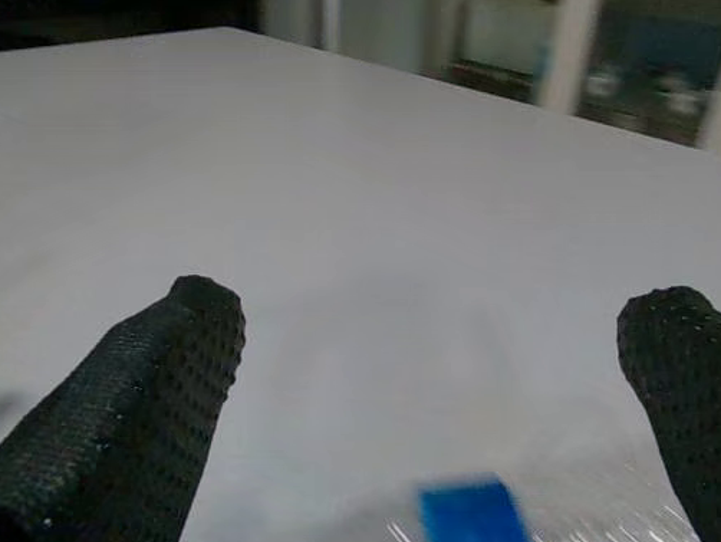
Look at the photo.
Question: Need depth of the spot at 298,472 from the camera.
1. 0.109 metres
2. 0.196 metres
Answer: 2.

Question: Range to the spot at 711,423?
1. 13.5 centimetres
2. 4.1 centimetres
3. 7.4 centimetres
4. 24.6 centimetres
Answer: 3.

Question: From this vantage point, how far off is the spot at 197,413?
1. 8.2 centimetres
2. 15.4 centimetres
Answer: 1.

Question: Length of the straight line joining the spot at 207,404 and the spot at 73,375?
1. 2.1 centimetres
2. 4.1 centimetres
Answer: 1.

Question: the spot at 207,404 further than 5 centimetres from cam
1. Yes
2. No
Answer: 1.

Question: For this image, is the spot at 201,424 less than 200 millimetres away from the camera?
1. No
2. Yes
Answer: 2.

